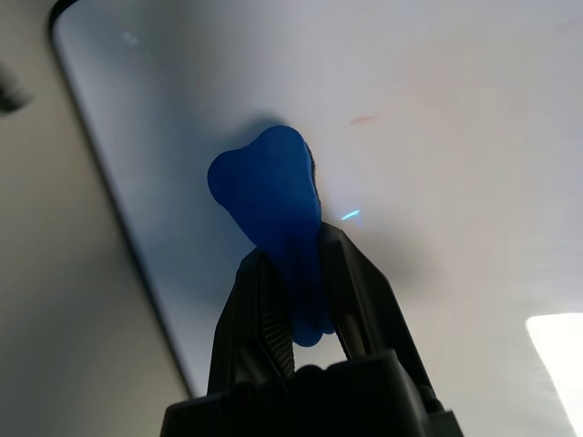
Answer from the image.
| the blue eraser near x=264, y=188 → the spot at x=44, y=226 length | 11 cm |
| the blue eraser near x=264, y=188 depth | 12 cm |
| depth to the spot at x=268, y=344 | 9 cm |
